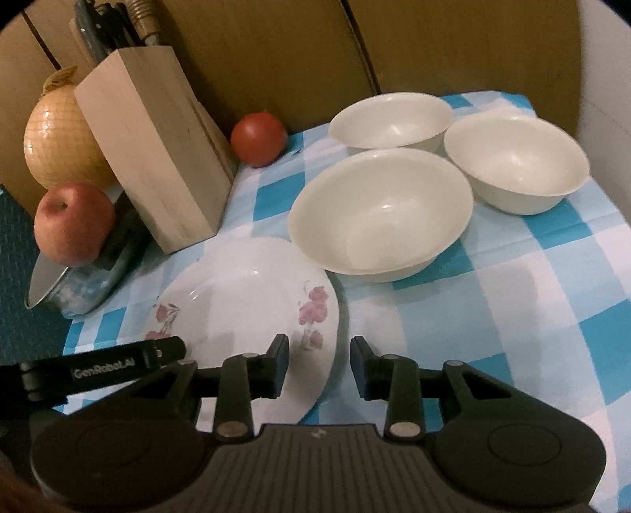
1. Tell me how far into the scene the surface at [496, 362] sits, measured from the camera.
13.6 cm
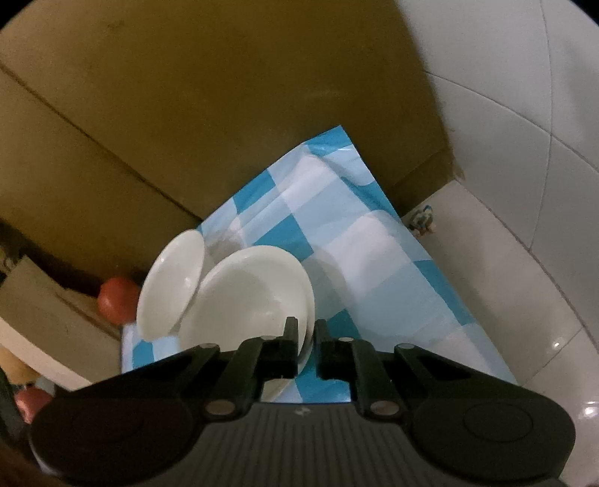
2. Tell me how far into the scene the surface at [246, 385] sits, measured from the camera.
6.6 cm
